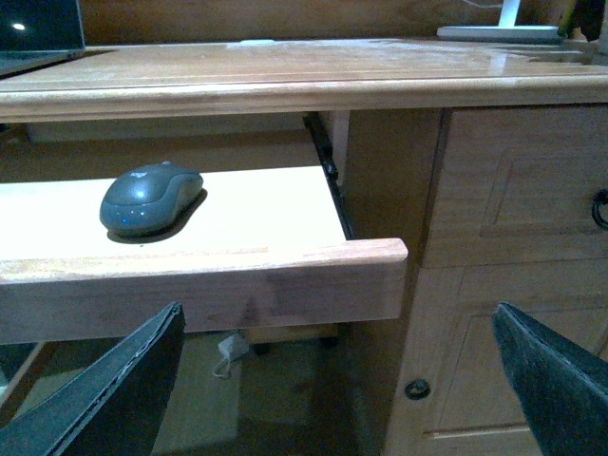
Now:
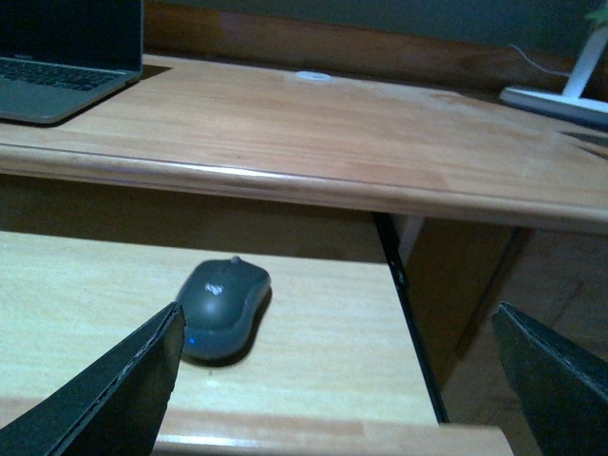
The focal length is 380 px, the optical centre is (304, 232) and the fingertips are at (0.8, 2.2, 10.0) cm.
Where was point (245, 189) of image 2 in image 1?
[170, 106]
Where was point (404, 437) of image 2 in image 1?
[307, 249]
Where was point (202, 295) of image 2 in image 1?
[127, 180]
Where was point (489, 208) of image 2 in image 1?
[398, 90]
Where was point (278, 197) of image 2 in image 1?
[203, 110]
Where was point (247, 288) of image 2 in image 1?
[172, 175]
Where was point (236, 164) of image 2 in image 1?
[160, 84]
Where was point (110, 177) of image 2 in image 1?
[43, 112]
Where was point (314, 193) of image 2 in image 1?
[235, 99]
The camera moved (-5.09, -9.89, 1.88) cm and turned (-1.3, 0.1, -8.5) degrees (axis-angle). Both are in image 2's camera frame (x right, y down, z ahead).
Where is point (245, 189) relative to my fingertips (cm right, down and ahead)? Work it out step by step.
Match in image 1: (170, 106)
Lens distortion: small
Without the rotation = (170, 106) rotated by (1.3, -0.1, 8.5) degrees = (189, 78)
Shift in y = 78 − 189 = -111 px
Pixels from centre = 78 − 232 = -154 px
Depth = (focal length × move down − pixels from centre × move ahead) ÷ shift = (380 × (-9.89) − (-154) × 1.88) ÷ (-111) = (-3758.2 − (-289.52)) ÷ (-111) = -3468.68 ÷ (-111) = 31.2 cm
Right of the camera = (x − centre x) × depth ÷ focal length = (245 − 304) × 31.2 ÷ 380 = -4.8 cm
Down from the camera = (y − centre y) × depth ÷ focal length = (189 − 232) × 31.2 ÷ 380 = -3.5 cm
From the fingertips = (right, down, depth) − fingertips = (-4.8, -3.5, 31.2) − (0.8, 2.2, 10.0) = (-5.6, -5.7, 21.2) cm
Between the fingers? no
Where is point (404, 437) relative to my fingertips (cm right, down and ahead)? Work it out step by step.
Match in image 1: (307, 249)
Lens distortion: small
Without the rotation = (307, 249) rotated by (1.3, -0.1, 8.5) degrees = (304, 241)
Shift in y = 241 − 437 = -196 px
Pixels from centre = 241 − 232 = 9 px
Depth = (focal length × move down − pixels from centre × move ahead) ÷ shift = (380 × (-9.89) − 9 × 1.88) ÷ (-196) = (-3758.2 − 16.92) ÷ (-196) = -3775.12 ÷ (-196) = 19.3 cm
Right of the camera = (x − centre x) × depth ÷ focal length = (404 − 304) × 19.3 ÷ 380 = 5.1 cm
Down from the camera = (y − centre y) × depth ÷ focal length = (437 − 232) × 19.3 ÷ 380 = 10.4 cm
From the fingertips = (right, down, depth) − fingertips = (5.1, 10.4, 19.3) − (0.8, 2.2, 10.0) = (4.3, 8.2, 9.3) cm
Between the fingers? no
